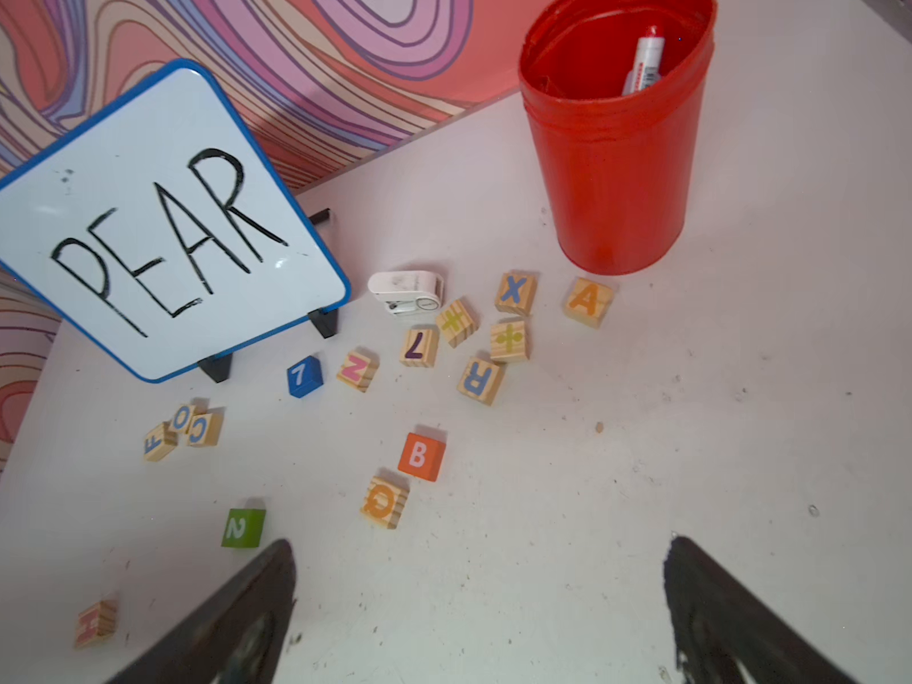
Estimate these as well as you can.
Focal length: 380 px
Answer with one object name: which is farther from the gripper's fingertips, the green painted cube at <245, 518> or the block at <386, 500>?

the green painted cube

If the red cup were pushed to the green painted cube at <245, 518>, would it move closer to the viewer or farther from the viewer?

farther

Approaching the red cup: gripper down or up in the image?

up

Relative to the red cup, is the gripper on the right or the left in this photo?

left

